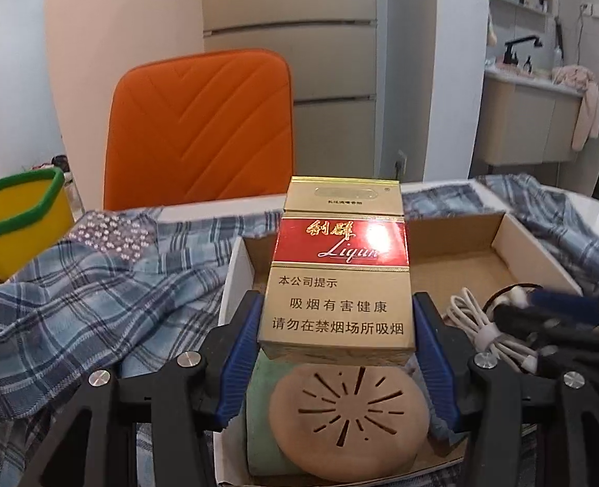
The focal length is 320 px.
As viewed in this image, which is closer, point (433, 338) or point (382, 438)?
point (433, 338)

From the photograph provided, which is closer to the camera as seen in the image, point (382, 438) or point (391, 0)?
point (382, 438)

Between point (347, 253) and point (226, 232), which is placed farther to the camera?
point (226, 232)

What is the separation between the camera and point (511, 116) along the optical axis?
1.061 meters

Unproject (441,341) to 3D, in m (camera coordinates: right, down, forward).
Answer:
(0.040, 0.029, 0.083)

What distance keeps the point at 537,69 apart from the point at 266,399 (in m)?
2.109

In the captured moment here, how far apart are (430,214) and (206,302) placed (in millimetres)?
252

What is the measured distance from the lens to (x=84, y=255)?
0.843 feet

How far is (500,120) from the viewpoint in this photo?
1090 millimetres

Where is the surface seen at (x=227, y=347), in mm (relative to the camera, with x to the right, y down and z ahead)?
(-21, 30, 87)

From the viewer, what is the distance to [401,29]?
109.4cm

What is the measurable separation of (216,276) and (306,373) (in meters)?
0.134

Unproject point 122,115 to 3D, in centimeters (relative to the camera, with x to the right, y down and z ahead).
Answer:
(-30.4, -20.4, 44.6)

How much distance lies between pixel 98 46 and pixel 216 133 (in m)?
1.287

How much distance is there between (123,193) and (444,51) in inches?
43.20

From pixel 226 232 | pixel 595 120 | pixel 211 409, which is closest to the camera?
pixel 211 409

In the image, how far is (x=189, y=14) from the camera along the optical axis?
105.8 cm

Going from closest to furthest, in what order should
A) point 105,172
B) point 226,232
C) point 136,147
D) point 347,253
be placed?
point 347,253 → point 226,232 → point 136,147 → point 105,172

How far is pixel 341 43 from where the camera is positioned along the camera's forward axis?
31.85 inches

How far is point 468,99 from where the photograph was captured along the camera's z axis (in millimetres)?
1021

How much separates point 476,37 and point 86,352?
53.11 inches

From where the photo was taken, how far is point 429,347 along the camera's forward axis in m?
0.088

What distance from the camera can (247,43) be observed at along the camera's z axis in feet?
2.556
